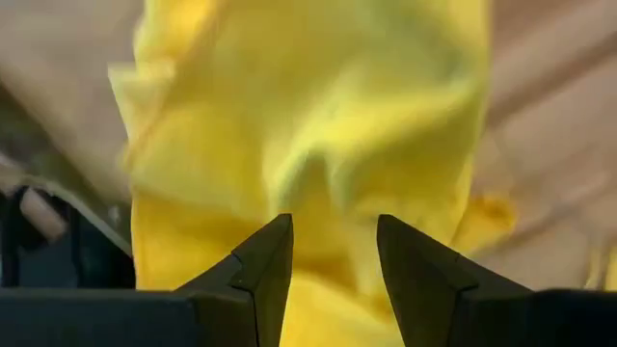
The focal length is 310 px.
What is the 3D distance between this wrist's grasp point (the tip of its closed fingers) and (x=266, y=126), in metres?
0.122

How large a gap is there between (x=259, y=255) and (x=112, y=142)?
0.640 ft

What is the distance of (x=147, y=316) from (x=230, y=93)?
7.30 inches

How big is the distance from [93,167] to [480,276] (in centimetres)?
24.6

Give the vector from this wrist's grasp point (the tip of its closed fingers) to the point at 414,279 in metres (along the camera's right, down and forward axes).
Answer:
(0.016, 0.007, -0.032)

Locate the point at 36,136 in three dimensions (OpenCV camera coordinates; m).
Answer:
(-0.188, -0.027, 0.211)

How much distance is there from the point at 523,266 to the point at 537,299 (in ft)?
0.889

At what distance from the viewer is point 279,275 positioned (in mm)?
79

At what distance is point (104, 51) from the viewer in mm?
199

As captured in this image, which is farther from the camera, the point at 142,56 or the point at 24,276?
the point at 24,276

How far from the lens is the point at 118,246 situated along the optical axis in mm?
221

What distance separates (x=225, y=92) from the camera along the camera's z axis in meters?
0.202

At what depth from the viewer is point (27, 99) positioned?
0.205m

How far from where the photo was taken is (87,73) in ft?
0.663

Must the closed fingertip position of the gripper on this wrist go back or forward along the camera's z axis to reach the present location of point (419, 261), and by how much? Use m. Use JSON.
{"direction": "back", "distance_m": 0.035}

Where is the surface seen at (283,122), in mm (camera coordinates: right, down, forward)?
(-18, -36, 210)

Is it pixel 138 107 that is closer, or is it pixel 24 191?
pixel 138 107

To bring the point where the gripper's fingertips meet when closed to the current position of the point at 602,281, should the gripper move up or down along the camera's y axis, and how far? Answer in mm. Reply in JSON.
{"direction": "down", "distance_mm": 72}

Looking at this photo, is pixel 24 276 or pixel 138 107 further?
pixel 24 276

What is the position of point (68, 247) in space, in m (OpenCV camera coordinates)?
(-0.172, 0.050, 0.220)

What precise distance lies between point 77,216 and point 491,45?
1.024 ft

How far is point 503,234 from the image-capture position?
0.825 feet

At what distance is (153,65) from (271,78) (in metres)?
0.072

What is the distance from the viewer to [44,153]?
0.214 meters

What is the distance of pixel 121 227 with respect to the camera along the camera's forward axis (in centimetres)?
22.5
